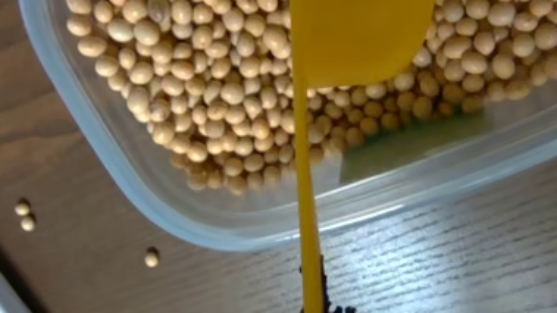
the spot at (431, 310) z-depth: 22.8cm
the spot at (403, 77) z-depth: 15.2cm
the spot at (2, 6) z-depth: 22.1cm
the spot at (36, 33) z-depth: 13.8cm
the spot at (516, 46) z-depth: 13.3cm
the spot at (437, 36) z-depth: 14.8cm
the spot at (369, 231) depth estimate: 22.2cm
